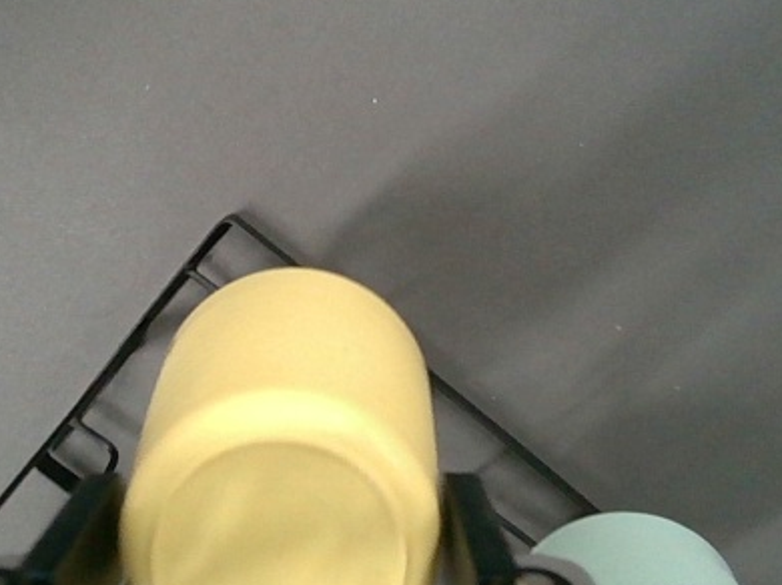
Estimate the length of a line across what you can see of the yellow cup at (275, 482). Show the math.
Physical span ~ 5.6 cm
Endpoints: (135, 461), (440, 508)
Span in the image = sqrt((440 - 135)**2 + (508 - 461)**2) = 309 px
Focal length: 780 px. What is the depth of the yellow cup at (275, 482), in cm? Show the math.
Distance = focal length * physical span / span in the image = 780 * 5.6 / 309 = 14.1 cm
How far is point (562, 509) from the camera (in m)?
0.319
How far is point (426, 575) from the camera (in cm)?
14.0
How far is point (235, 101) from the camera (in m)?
0.293
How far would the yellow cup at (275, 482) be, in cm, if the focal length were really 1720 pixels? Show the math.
Distance = focal length * physical span / span in the image = 1720 * 5.6 / 309 = 31.2 cm
